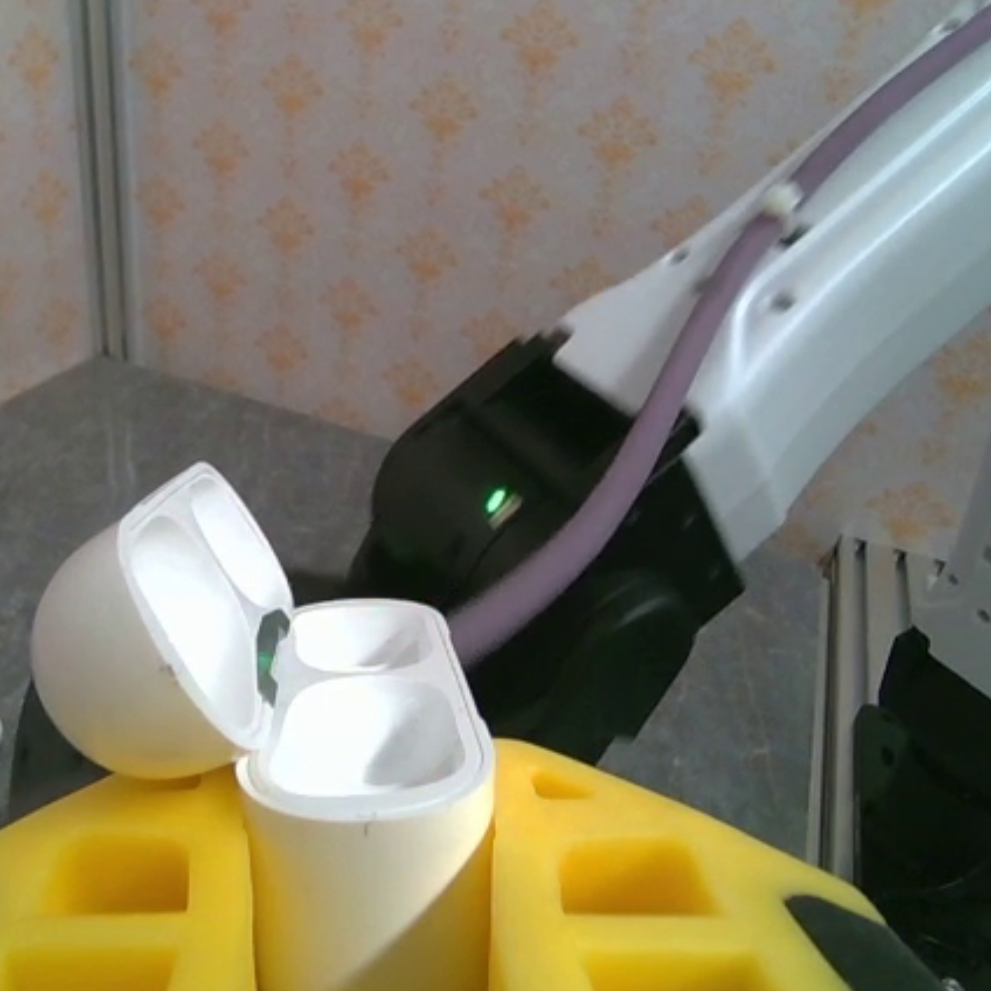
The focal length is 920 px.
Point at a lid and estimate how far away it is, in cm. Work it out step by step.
Location: (157, 622)
Opposite edges: (92, 538), (250, 749)
Span in the image = √((250 − 92)² + (749 − 538)²) = 264 px
Real span ≈ 2.0 cm
Depth = focal length × real span / span in the image = 920 × 2.0 / 264 = 7.0 cm
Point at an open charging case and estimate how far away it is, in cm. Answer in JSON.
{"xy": [358, 786], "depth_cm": 7.2}
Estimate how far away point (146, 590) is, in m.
0.068
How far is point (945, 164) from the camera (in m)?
0.203
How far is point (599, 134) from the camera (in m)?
0.705
